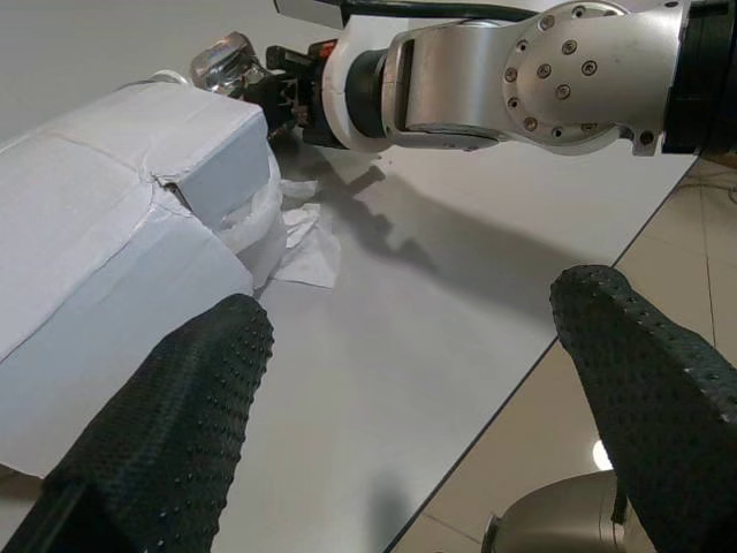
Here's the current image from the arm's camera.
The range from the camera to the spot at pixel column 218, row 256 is 17.6 centimetres.
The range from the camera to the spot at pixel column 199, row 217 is 17.6 centimetres.
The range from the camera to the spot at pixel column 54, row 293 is 13.9 centimetres.
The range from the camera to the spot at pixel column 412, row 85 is 20.5 centimetres.
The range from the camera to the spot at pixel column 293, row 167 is 28.3 centimetres.
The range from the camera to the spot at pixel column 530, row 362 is 21.8 centimetres.
